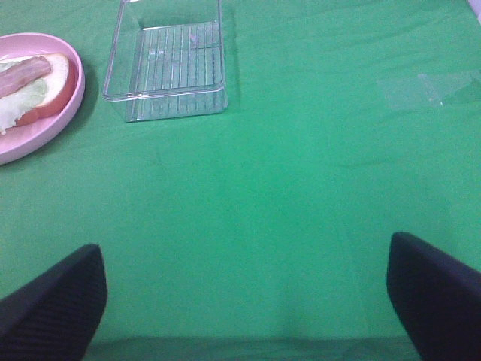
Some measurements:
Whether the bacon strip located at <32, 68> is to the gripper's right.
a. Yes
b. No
b. No

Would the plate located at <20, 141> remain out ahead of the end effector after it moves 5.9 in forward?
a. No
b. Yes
b. Yes

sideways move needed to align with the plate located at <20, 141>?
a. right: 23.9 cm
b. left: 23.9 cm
b. left: 23.9 cm

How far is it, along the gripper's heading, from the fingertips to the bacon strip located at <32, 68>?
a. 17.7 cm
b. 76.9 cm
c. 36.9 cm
c. 36.9 cm

